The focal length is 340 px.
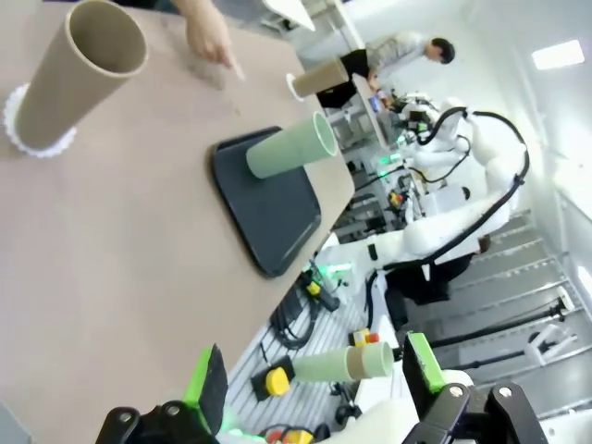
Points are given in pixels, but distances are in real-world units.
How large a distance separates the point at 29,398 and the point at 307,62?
163.22 inches

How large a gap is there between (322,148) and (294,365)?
0.548 m

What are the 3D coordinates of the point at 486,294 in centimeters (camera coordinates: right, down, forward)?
(248.6, 88.3, 389.7)

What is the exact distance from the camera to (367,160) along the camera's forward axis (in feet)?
8.297

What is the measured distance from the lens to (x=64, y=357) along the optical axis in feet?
0.840

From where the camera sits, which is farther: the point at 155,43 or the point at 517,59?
the point at 517,59

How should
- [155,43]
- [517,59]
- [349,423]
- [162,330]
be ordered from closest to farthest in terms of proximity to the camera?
[162,330] < [155,43] < [349,423] < [517,59]

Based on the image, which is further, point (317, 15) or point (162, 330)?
point (317, 15)

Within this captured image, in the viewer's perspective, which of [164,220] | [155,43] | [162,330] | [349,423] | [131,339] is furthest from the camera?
[349,423]

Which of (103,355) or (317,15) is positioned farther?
(317,15)

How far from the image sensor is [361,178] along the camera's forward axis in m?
2.698

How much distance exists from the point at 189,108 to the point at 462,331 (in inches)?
160.00

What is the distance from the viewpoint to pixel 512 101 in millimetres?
3999

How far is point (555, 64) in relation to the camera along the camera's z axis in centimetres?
255.3

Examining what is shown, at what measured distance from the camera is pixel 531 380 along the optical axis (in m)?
2.436

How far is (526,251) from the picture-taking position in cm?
407.5

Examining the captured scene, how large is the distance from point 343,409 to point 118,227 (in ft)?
2.793

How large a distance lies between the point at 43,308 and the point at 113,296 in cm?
8.6

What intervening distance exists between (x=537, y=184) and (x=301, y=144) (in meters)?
5.054

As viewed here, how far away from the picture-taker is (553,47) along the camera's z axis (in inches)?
97.25

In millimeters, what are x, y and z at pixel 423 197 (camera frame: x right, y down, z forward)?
(1007, -238, 2560)

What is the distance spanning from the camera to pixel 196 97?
554 mm

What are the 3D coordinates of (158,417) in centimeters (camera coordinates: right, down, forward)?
(-4.2, 5.8, 8.6)
